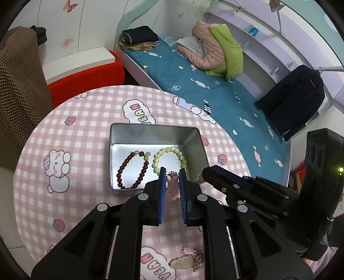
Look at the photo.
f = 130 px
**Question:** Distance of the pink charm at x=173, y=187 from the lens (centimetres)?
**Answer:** 12.3cm.

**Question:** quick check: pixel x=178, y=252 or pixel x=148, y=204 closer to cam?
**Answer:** Pixel x=148, y=204.

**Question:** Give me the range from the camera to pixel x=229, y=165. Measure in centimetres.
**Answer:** 29.7cm.

